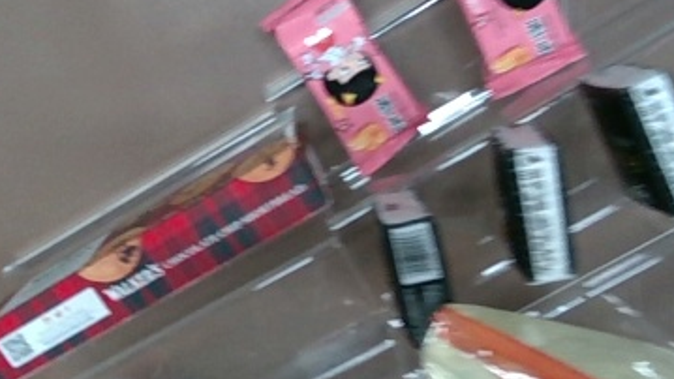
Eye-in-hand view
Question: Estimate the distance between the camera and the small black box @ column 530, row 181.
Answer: 36.4 cm

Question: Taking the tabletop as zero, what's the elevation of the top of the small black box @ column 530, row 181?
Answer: 14.1 cm

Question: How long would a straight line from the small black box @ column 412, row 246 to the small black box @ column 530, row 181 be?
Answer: 6.8 cm

